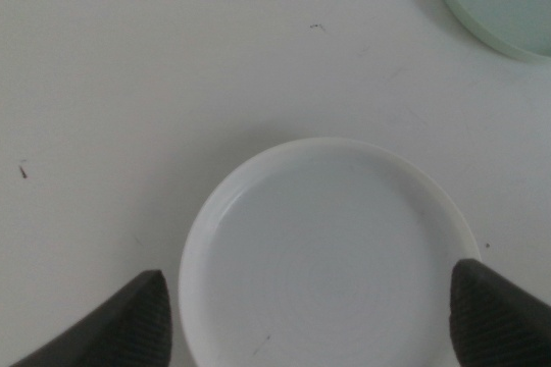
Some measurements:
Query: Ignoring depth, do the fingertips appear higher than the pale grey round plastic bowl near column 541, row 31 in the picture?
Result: No.
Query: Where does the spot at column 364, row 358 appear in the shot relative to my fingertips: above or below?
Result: Below.
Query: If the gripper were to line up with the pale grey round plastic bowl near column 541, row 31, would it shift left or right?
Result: Right.
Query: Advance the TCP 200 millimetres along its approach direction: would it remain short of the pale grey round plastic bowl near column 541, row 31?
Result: Yes.
